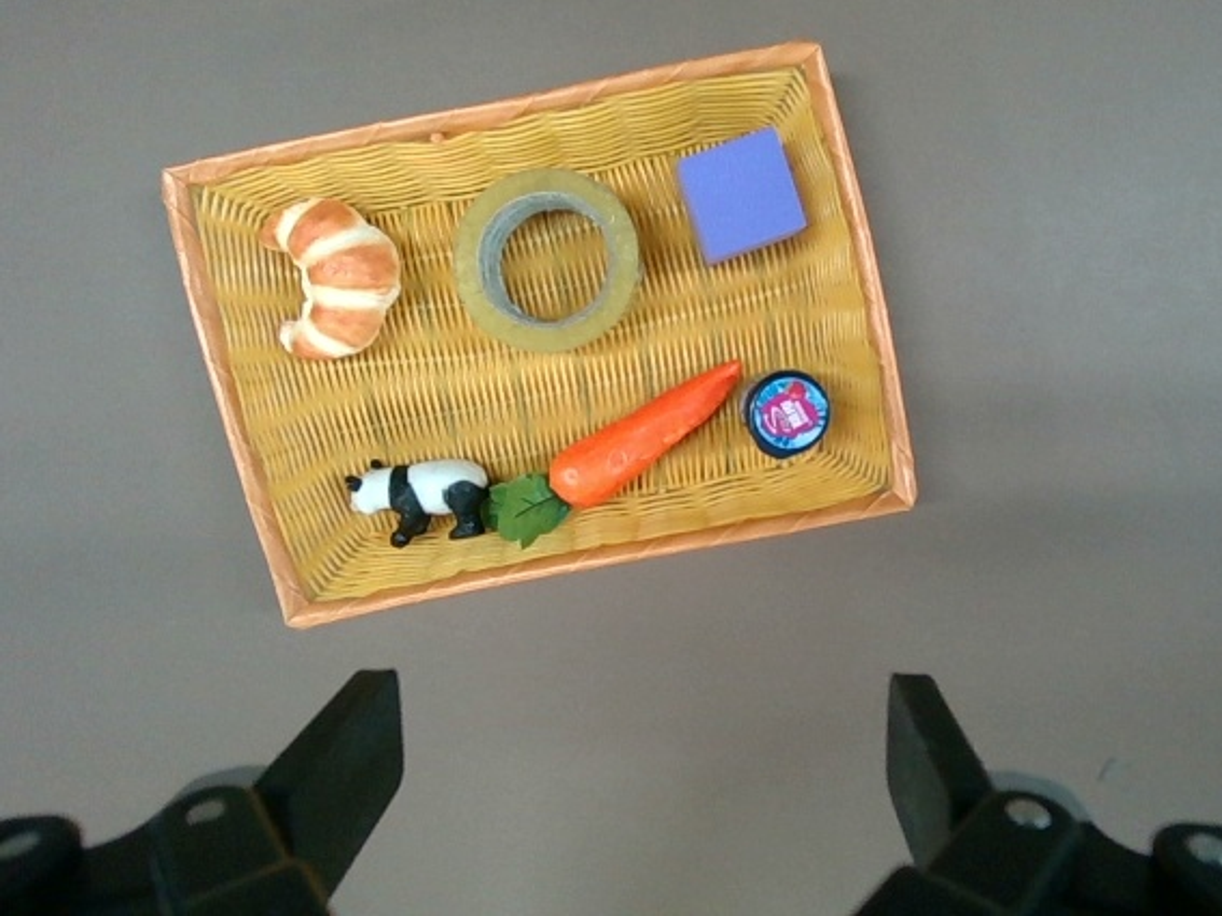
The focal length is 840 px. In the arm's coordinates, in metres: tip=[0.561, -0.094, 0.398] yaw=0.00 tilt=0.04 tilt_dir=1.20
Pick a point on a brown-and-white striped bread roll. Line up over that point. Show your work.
Brown-and-white striped bread roll: at (348, 257)
Spot straight below the gripper: (674, 469)
Offset right in the picture ≈ -0.195 m
Offset up in the picture ≈ 0.139 m
Picture right, in the arm's axes = (cos(yaw), sin(yaw)) = (cos(0.00), sin(0.00)) = (1.000, 0.000)
Picture up, in the arm's axes = (-sin(yaw), cos(yaw)) = (0.000, 1.000)
Move = offset right * picture right + offset up * picture up = -0.195 * (1.000, 0.000) + 0.139 * (0.000, 1.000) = (-0.195, 0.139) m
Target = tip + move = (0.561, -0.094) + (-0.195, 0.139) = (0.366, 0.045) m
Length of the move = sqrt((-0.195)^2 + 0.139^2) = 0.239 m
Lined up to begin with (within 0.02 m)? 0.239 >= 0.02, so no
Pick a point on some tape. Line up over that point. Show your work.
Tape: at (533, 192)
Spot straight below the gripper: (674, 469)
Offset right in the picture ≈ -0.081 m
Offset up in the picture ≈ 0.175 m
Picture right, in the arm's axes = (cos(yaw), sin(yaw)) = (cos(0.00), sin(0.00)) = (1.000, 0.000)
Picture up, in the arm's axes = (-sin(yaw), cos(yaw)) = (0.000, 1.000)
Move = offset right * picture right + offset up * picture up = -0.081 * (1.000, 0.000) + 0.175 * (0.000, 1.000) = (-0.081, 0.175) m
Target = tip + move = (0.561, -0.094) + (-0.081, 0.175) = (0.480, 0.081) m
Length of the move = sqrt((-0.081)^2 + 0.175^2) = 0.193 m
Lined up to begin with (within 0.02 m)? 0.193 >= 0.02, so no
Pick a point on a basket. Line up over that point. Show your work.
Basket: at (438, 389)
Spot straight below the gripper: (674, 469)
Offset right in the picture ≈ -0.157 m
Offset up in the picture ≈ 0.057 m
Picture right, in the arm's axes = (cos(yaw), sin(yaw)) = (cos(0.00), sin(0.00)) = (1.000, 0.000)
Picture up, in the arm's axes = (-sin(yaw), cos(yaw)) = (0.000, 1.000)
Move = offset right * picture right + offset up * picture up = -0.157 * (1.000, 0.000) + 0.057 * (0.000, 1.000) = (-0.157, 0.057) m
Target = tip + move = (0.561, -0.094) + (-0.157, 0.057) = (0.404, -0.037) m
Length of the move = sqrt((-0.157)^2 + 0.057^2) = 0.167 m
Lined up to begin with (within 0.02 m)? 0.167 >= 0.02, so no
